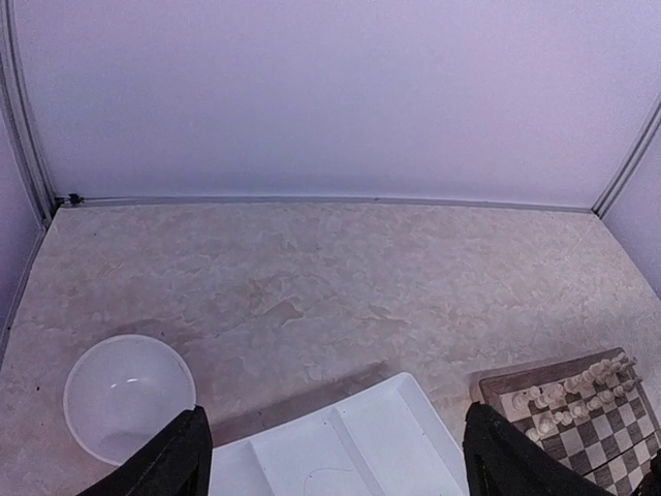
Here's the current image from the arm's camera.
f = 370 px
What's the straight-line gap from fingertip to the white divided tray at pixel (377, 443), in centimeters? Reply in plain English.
Straight-line range from the fingertips to the white divided tray at pixel (377, 443): 25.5 cm.

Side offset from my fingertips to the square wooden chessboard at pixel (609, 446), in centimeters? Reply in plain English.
The arm's lateral step to align the jaws with the square wooden chessboard at pixel (609, 446) is 32.9 cm right.

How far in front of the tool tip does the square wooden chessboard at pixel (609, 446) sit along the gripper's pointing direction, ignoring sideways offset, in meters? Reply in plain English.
Looking down the gripper's axis, the fingertips are behind the square wooden chessboard at pixel (609, 446) by 0.100 m.

